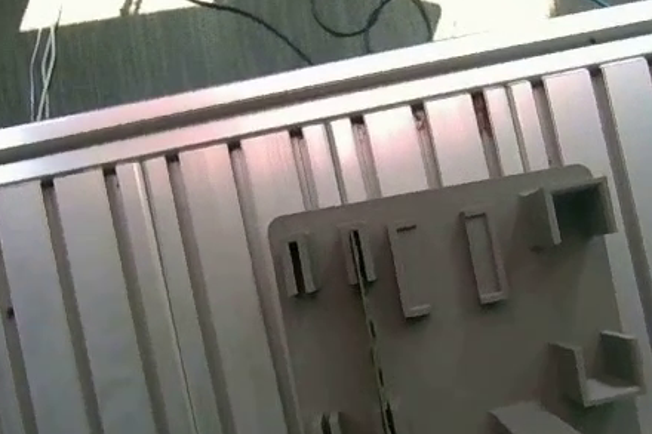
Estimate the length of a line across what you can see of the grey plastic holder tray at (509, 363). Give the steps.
Physical span: about 20.5 cm
Edge pixels: (290, 395), (635, 343)
Span in the image = sqrt((635 - 290)^2 + (395 - 343)^2) = 349 px
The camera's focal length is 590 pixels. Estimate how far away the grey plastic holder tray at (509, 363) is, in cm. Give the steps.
Depth = focal length * physical span / span in the image = 590 * 20.5 / 349 = 34.7 cm
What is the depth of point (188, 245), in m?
0.371
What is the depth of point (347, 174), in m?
0.373
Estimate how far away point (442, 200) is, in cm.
36.6
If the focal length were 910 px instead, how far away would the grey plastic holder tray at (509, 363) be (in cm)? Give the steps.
Depth = focal length * physical span / span in the image = 910 * 20.5 / 349 = 53.5 cm
